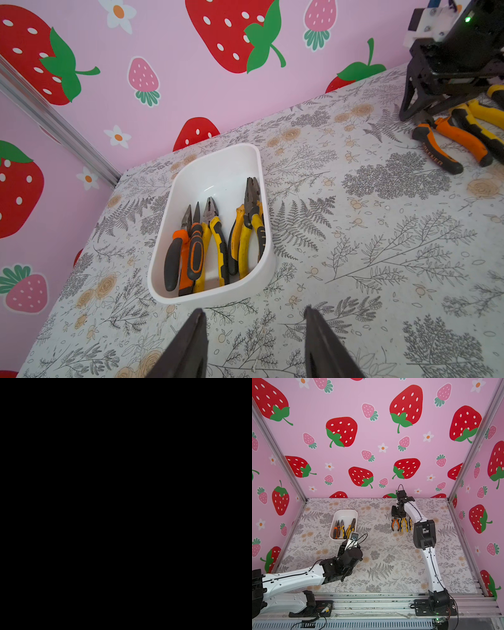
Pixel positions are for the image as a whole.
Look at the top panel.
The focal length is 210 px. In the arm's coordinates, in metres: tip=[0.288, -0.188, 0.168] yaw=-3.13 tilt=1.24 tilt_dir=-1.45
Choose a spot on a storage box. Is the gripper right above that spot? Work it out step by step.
Storage box: at (218, 170)
Spot straight below the gripper: (312, 364)
Gap right in the picture ≈ -0.124 m
Gap up in the picture ≈ 0.274 m
Picture right, in the arm's axes = (cos(yaw), sin(yaw)) = (cos(-3.13), sin(-3.13)) = (-1.000, -0.012)
Picture up, in the arm's axes = (-sin(yaw), cos(yaw)) = (0.012, -1.000)
Move = gap right × picture right + gap up × picture up = -0.124 × (-1.000, -0.012) + 0.274 × (0.012, -1.000) = (0.127, -0.273) m
Goal = tip + move = (0.288, -0.188) + (0.127, -0.273) = (0.415, -0.461) m
Length of the move = √(0.127² + (-0.273)²) = 0.301 m
Lined up (within 0.02 m)? 0.301 ≥ 0.02, so no
